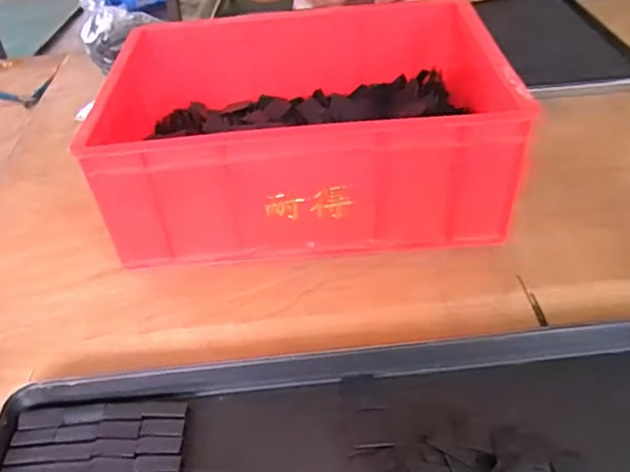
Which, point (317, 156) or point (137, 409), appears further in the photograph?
point (317, 156)

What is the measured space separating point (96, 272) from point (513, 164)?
41.7cm

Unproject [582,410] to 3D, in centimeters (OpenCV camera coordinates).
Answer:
(19.9, 13.0, 44.6)

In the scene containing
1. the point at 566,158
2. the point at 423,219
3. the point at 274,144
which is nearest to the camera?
the point at 274,144

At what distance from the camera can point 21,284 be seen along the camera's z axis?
0.595m

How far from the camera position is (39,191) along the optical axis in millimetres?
709

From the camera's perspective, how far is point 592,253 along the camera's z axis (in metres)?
0.586

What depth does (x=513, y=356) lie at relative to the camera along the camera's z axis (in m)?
0.474

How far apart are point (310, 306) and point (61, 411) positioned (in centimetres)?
22.6

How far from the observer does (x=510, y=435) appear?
0.424 meters

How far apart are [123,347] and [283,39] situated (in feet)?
1.385

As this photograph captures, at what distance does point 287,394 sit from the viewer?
1.524ft

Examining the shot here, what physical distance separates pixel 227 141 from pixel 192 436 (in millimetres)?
242

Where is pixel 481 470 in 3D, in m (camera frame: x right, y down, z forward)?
(0.110, 0.156, 0.393)

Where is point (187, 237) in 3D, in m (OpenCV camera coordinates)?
(-0.125, 0.001, 0.572)

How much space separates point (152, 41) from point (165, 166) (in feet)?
0.833

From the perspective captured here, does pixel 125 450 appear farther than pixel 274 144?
No

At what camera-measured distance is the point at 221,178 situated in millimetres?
532

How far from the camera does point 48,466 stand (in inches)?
16.31

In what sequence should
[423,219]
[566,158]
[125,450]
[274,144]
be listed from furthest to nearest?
[566,158], [423,219], [274,144], [125,450]

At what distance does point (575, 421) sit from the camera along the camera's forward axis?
44.0 cm

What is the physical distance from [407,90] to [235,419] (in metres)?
0.445

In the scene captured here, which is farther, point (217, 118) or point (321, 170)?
point (217, 118)
